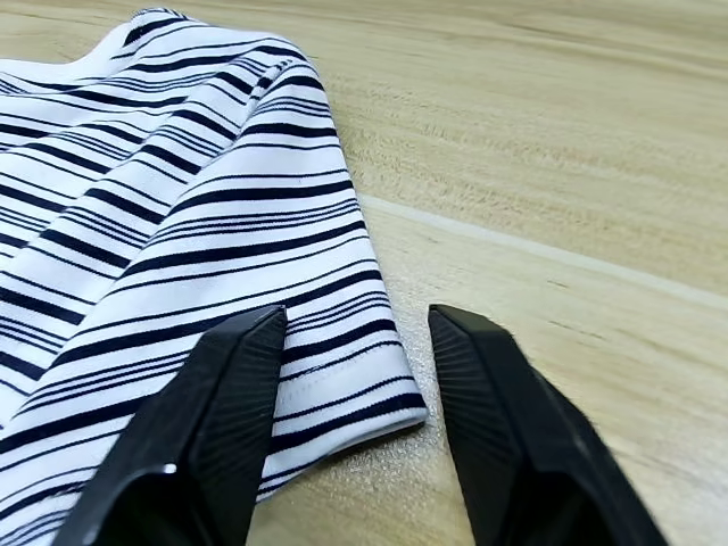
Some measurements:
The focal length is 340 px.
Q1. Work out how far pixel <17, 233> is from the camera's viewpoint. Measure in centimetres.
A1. I'd estimate 12.7 cm.

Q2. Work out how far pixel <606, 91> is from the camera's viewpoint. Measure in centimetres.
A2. I'd estimate 15.0 cm.

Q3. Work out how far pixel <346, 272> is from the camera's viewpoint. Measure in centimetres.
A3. I'd estimate 11.3 cm.

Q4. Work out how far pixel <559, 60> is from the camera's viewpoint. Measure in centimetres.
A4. I'd estimate 16.4 cm.

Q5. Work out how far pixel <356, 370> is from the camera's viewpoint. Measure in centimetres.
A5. I'd estimate 9.5 cm.

